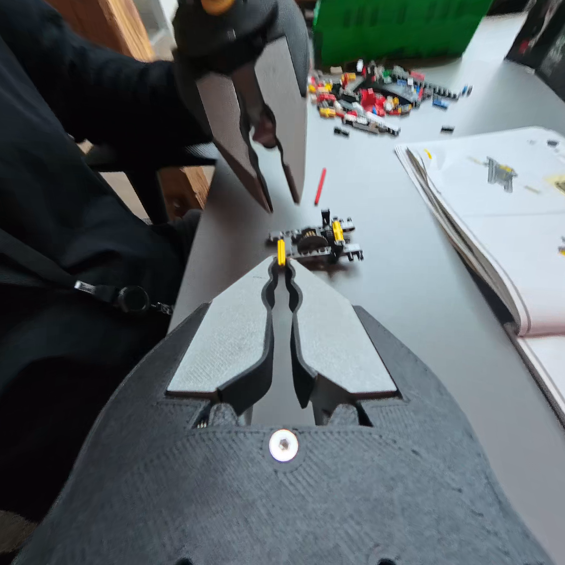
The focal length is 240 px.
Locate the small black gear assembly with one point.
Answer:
(317, 241)

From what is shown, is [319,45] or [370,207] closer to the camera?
[370,207]

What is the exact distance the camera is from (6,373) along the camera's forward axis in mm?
155

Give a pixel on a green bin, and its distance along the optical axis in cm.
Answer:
(397,27), 41.6 cm

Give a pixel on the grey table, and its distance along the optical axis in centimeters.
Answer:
(397, 305), 20.2 centimeters

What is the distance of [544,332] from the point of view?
174 mm

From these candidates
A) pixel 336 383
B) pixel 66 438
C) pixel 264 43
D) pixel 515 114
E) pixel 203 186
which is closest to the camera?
pixel 336 383

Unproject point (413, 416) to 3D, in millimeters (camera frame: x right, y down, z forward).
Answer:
(33, 33, 59)

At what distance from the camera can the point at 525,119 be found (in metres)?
0.33

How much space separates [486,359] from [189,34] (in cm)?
31.0

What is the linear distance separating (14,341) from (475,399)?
1.044 feet

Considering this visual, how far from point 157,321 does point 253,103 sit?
8.70 inches

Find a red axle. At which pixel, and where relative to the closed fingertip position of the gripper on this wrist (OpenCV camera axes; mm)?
(320, 186), offset (45, -100, 128)

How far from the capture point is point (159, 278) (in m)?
0.26

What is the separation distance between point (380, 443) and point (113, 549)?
50mm

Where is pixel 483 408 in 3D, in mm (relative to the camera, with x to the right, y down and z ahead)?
(135, 85, 160)

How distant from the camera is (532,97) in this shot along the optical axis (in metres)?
0.35

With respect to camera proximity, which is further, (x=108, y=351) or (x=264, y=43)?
(x=108, y=351)

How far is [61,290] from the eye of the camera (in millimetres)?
191

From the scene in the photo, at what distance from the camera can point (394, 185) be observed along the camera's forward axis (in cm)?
28.0

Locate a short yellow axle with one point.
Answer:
[281, 252]

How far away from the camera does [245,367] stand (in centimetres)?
7.0
